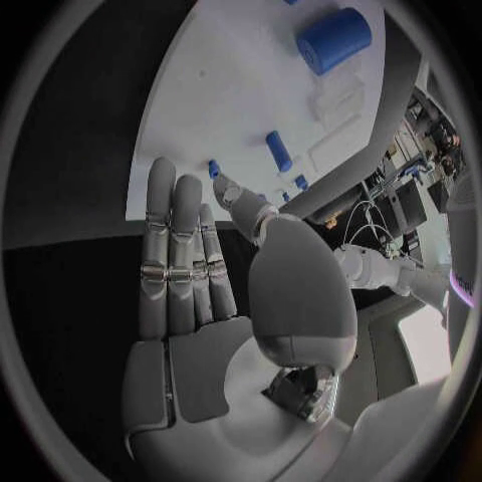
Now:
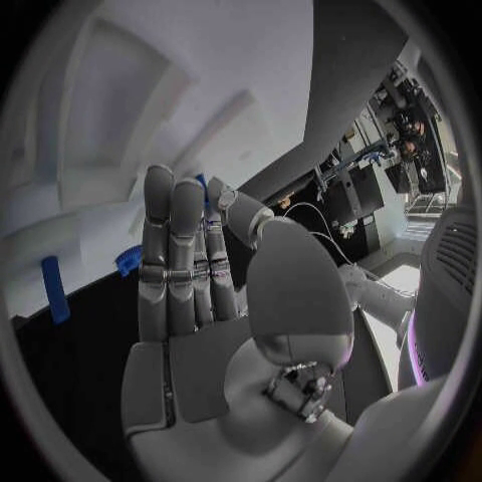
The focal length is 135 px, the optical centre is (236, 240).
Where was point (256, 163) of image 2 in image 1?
[345, 154]
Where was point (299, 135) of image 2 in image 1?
[366, 140]
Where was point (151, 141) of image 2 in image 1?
[332, 118]
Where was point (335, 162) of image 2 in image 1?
[380, 179]
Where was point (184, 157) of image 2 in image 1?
[332, 133]
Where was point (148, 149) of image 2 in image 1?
[330, 121]
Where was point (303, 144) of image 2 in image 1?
[365, 148]
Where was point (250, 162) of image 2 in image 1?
[344, 152]
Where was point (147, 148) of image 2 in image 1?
[330, 120]
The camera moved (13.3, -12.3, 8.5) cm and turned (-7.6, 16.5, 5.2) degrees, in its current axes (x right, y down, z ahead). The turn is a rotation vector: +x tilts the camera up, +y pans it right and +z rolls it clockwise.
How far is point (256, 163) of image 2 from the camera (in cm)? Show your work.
Match in image 1: (345, 154)
Lens distortion: too large to triangulate
Depth by eye ≈ 17.8 cm
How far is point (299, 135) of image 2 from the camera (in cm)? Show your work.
Match in image 1: (366, 140)
Lens distortion: too large to triangulate
Depth by eye ≈ 15.6 cm
